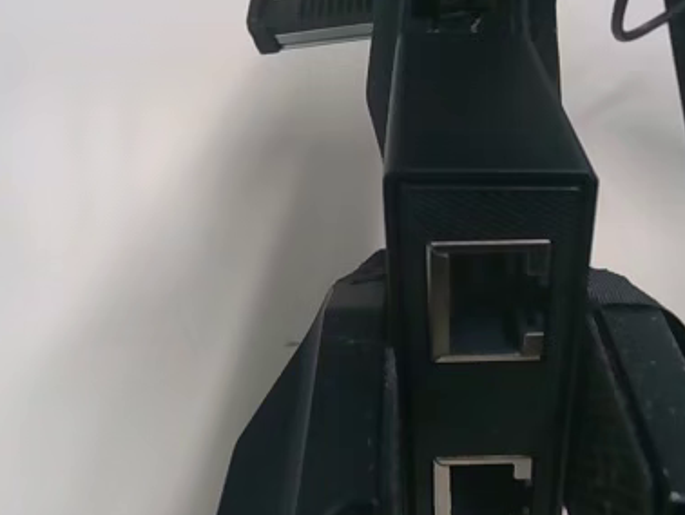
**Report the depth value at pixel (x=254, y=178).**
That's 317 mm.

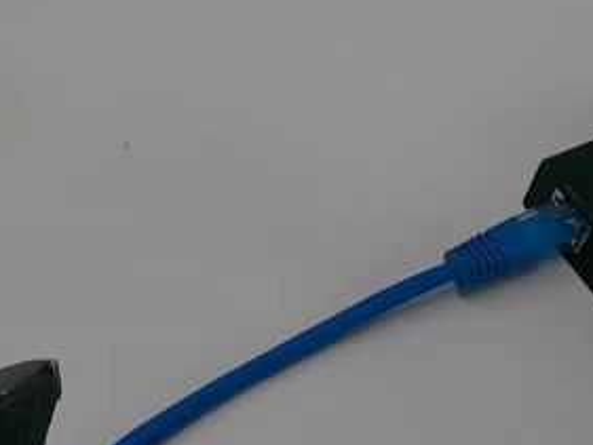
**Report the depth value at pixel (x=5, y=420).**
That's 81 mm.

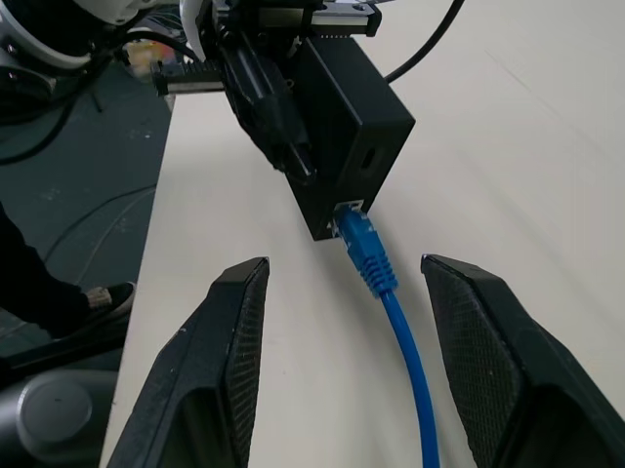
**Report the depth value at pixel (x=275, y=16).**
That's 139 mm.

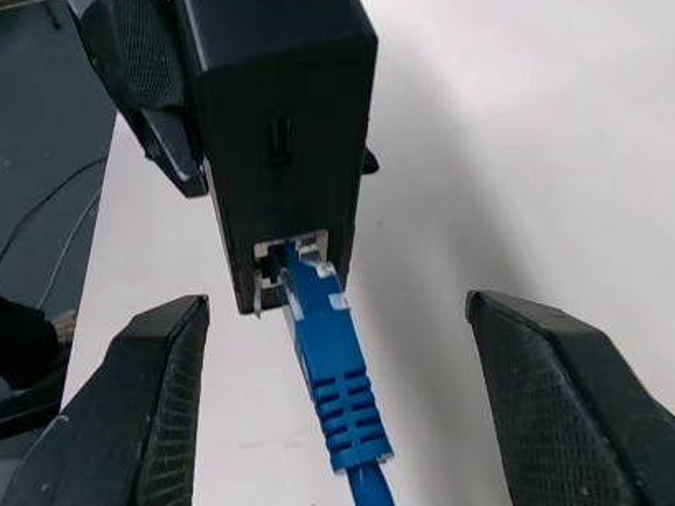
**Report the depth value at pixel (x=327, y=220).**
That's 105 mm.

